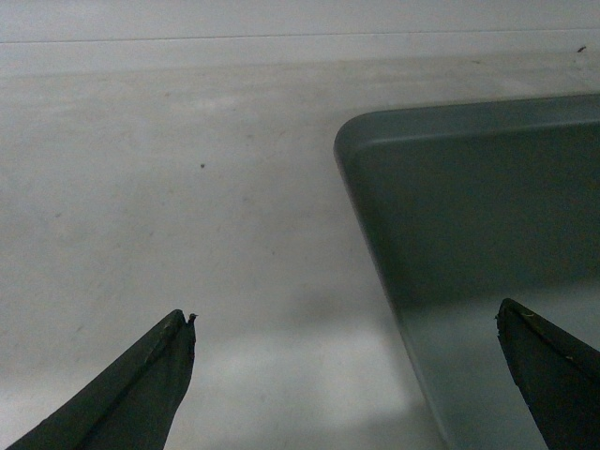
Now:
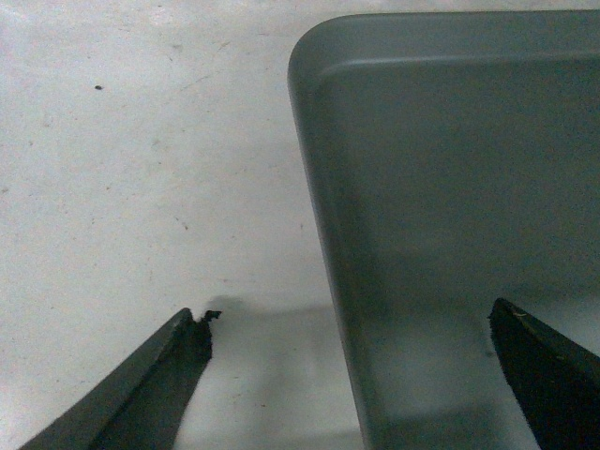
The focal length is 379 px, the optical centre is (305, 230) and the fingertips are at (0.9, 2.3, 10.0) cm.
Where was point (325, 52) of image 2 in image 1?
[357, 135]
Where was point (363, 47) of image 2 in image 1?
[381, 131]
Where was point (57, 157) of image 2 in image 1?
[181, 211]
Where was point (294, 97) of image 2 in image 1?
[340, 162]
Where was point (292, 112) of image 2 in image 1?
[339, 173]
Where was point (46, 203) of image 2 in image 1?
[179, 241]
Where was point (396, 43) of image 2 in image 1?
[402, 127]
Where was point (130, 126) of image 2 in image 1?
[227, 189]
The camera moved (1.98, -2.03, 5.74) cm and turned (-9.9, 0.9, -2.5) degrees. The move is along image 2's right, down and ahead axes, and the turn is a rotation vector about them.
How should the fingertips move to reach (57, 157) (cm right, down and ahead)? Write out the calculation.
In image 1: (181, 211)
Lens distortion: small
With the camera's turn undone = (181, 211) rotated by (9.9, -0.9, 2.5) degrees = (174, 138)
Disparity in x = 174 - 57 = 117 px
Pixels from centre = 174 - 305 = -131 px
Depth = (focal length * move right - pixels from centre * move ahead) / disparity = (379 * 1.98 - (-131) * 5.74) / 117 = (750.42 - (-751.94)) / 117 = 1502.36 / 117 = 12.8 cm
Right of the camera = (x - centre x) * depth / focal length = (57 - 305) * 12.8 / 379 = -8.4 cm
Down from the camera = (y - centre y) * depth / focal length = (157 - 230) * 12.8 / 379 = -2.5 cm
Offset = (right, down, depth) - fingertips = (-8.4, -2.5, 12.8) - (0.9, 2.3, 10.0) = (-9.3, -4.8, 2.8) cm
Would the fingertips close on that exact spot? no
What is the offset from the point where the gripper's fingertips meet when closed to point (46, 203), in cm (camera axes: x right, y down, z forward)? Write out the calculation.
In image 1: (179, 241)
Lens distortion: small
With the camera's turn undone = (179, 241) rotated by (9.9, -0.9, 2.5) degrees = (172, 169)
Disparity in x = 172 - 46 = 126 px
Pixels from centre = 172 - 305 = -133 px
Depth = (focal length * move right - pixels from centre * move ahead) / disparity = (379 * 1.98 - (-133) * 5.74) / 126 = (750.42 - (-763.42)) / 126 = 1513.84 / 126 = 12.0 cm
Right of the camera = (x - centre x) * depth / focal length = (46 - 305) * 12.0 / 379 = -8.2 cm
Down from the camera = (y - centre y) * depth / focal length = (203 - 230) * 12.0 / 379 = -0.9 cm
Offset = (right, down, depth) - fingertips = (-8.2, -0.9, 12.0) - (0.9, 2.3, 10.0) = (-9.1, -3.2, 2.0) cm
Would the fingertips close on that exact spot? no
